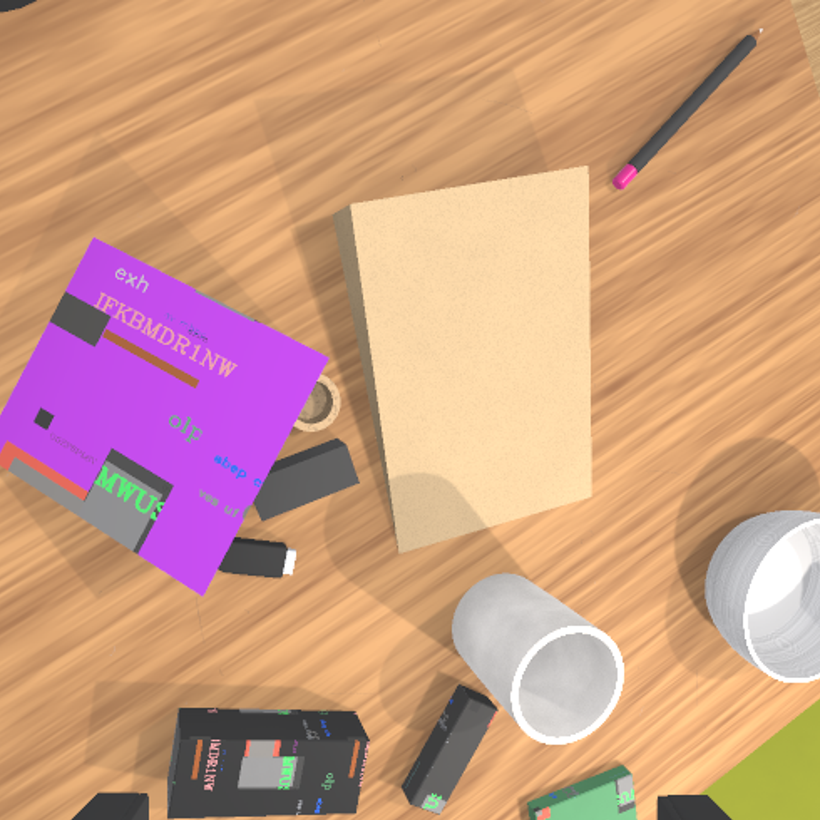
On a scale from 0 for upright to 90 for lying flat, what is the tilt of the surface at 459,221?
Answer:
~79°
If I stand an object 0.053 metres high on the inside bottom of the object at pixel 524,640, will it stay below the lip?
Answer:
yes
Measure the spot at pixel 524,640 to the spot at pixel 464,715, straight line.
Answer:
~0.099 metres
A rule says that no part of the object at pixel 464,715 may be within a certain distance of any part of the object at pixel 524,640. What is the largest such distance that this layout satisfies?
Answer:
~0.014 metres
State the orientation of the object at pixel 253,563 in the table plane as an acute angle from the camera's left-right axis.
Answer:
~13°
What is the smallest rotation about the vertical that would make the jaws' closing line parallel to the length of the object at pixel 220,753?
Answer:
~11°
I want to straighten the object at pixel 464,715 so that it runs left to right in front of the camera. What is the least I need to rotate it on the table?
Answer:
~59°
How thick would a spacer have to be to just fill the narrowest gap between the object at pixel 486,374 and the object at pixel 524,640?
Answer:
~0.033 metres
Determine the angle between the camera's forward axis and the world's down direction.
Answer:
~20°
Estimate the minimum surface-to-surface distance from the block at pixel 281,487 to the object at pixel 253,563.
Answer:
~0.017 metres
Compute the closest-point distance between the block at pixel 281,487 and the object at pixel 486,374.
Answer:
~0.021 metres
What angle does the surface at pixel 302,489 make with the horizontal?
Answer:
~0°
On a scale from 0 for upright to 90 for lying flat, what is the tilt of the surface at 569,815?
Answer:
~90°
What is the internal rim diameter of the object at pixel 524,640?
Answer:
~0.062 metres
